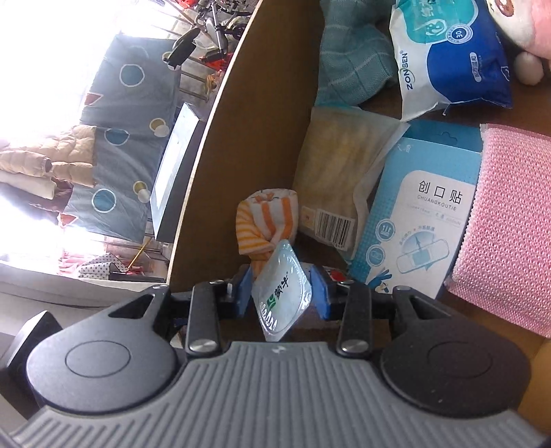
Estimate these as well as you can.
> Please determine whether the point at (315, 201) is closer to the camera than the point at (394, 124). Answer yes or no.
No
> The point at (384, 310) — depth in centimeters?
8.0 cm
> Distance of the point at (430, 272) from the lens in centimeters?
14.5 cm
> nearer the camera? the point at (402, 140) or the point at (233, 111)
The point at (402, 140)
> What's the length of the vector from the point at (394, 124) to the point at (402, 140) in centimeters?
1.5 cm
